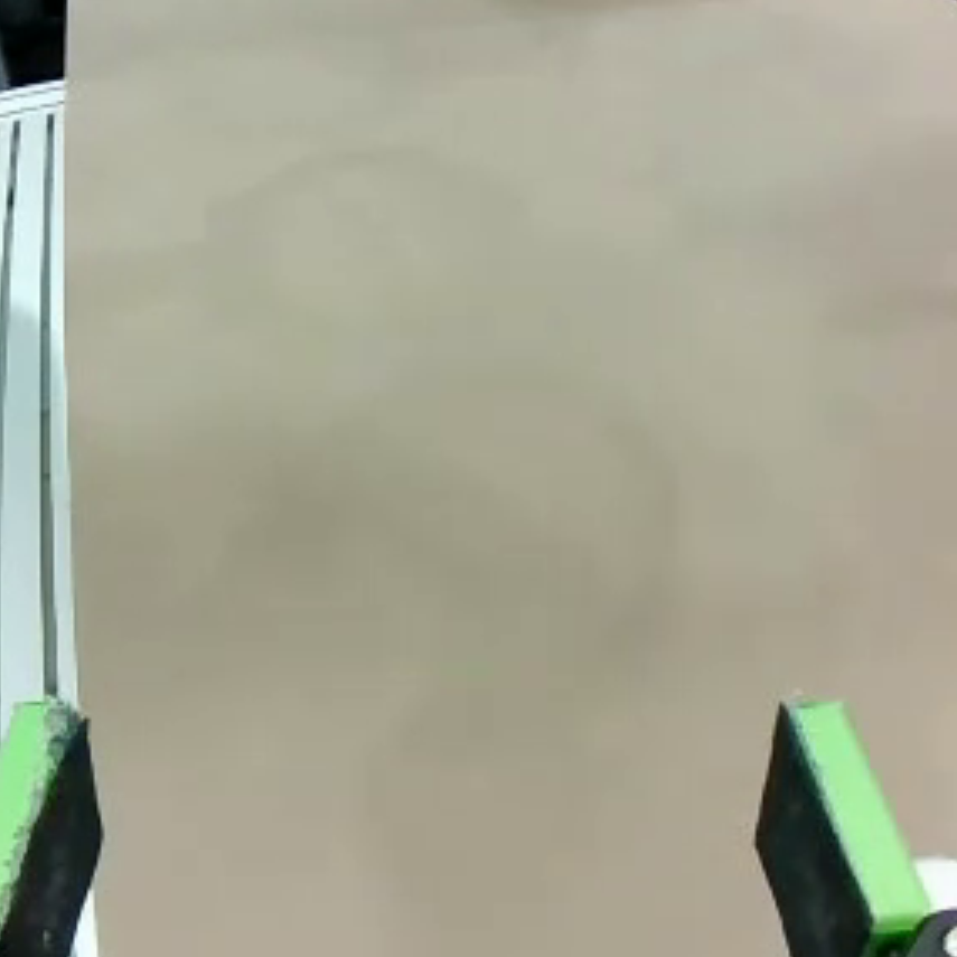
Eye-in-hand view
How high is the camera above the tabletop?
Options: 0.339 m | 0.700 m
0.339 m

